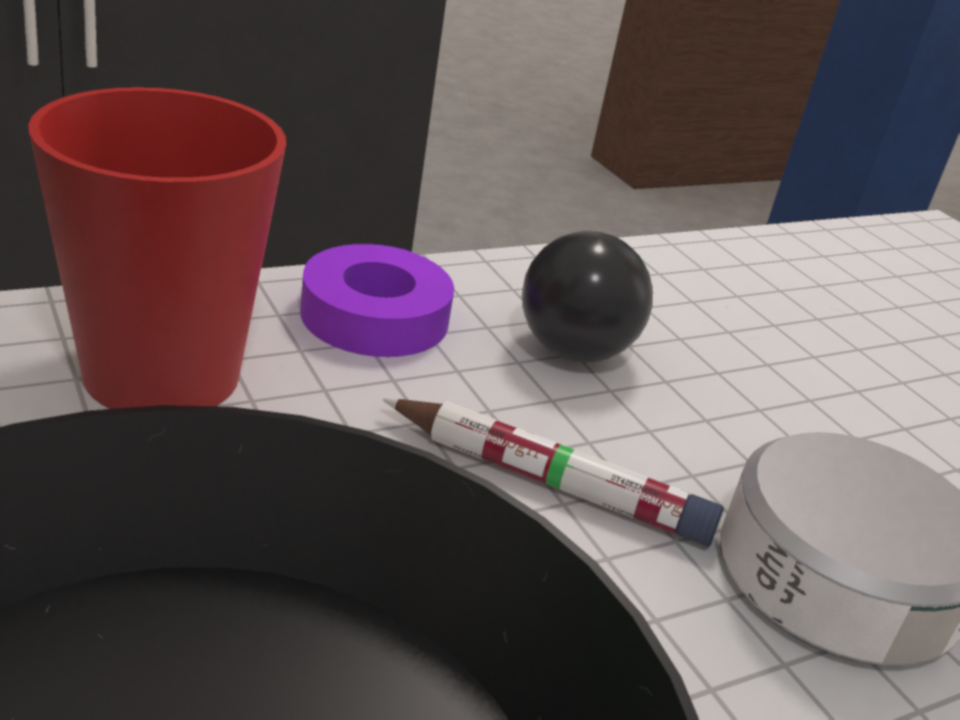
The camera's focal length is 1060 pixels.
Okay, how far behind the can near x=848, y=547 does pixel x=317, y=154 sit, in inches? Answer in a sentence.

The difference in camera distance, pixel x=317, y=154 minus the can near x=848, y=547, is 40.7 inches.

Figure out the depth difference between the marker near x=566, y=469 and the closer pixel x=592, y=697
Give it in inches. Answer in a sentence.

The offset in depth of the marker near x=566, y=469 relative to pixel x=592, y=697 is 4.1 inches.

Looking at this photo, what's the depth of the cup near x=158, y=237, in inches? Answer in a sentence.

The range from the camera to the cup near x=158, y=237 is 13.3 inches.

